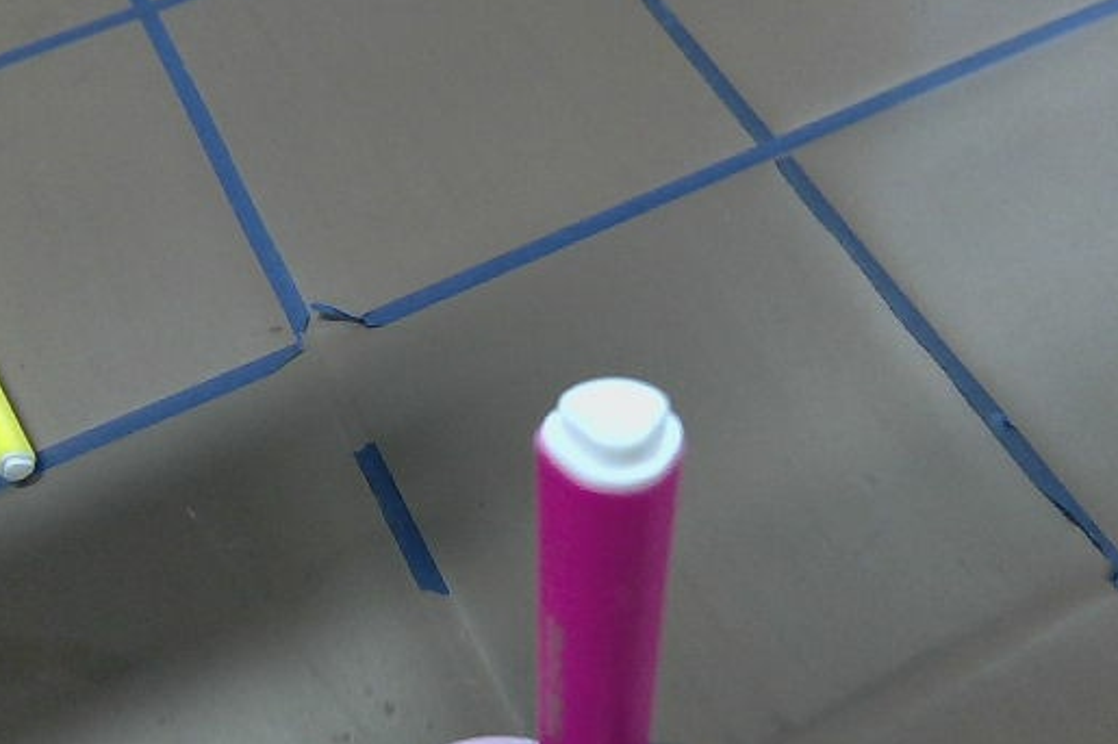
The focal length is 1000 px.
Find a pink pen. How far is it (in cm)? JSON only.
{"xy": [608, 450], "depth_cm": 9.9}
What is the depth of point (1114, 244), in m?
0.458
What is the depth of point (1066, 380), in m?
0.428
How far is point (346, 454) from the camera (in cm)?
42.2
